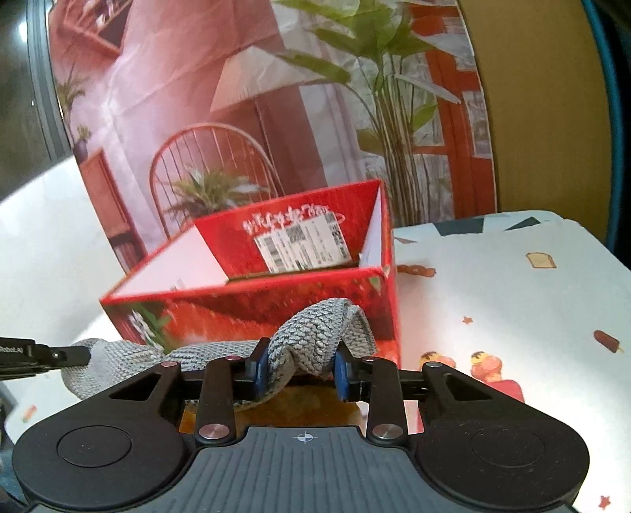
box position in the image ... (276,292)
